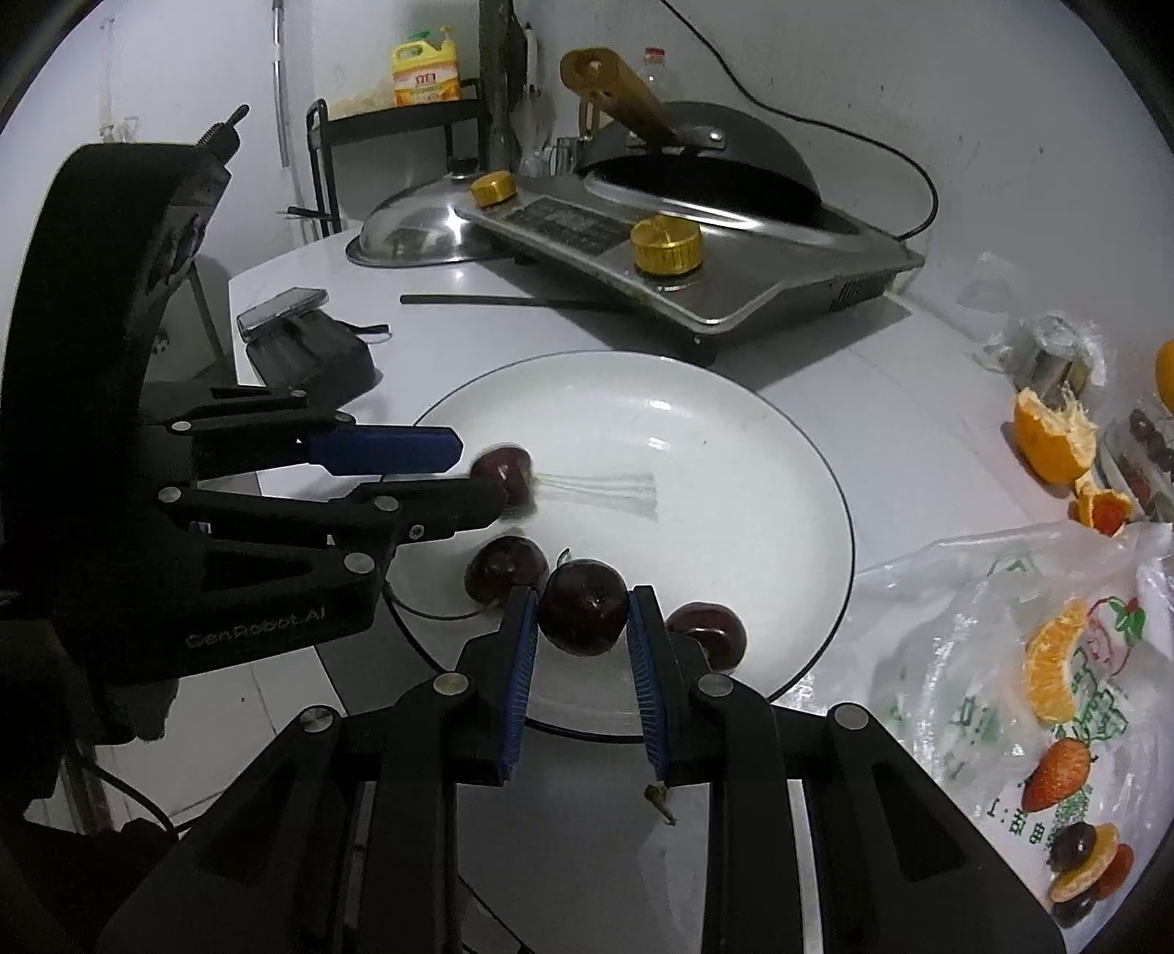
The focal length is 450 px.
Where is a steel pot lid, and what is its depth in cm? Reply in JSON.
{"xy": [413, 227], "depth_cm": 45.8}
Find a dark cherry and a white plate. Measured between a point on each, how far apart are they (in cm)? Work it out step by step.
Dark cherry: at (585, 597), depth ≈ 11.3 cm
White plate: at (752, 528), depth ≈ 18.2 cm
Gap across the image ≈ 7.2 cm
Depth gap = 18.2 − 11.3 = 6.9 cm
Straight-line distance = √(gap across the image² + depth gap²) = √(7.2² + 6.9²) = 10.0 cm
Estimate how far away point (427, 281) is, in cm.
38.5
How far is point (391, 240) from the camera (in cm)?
46.0
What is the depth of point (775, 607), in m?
0.152
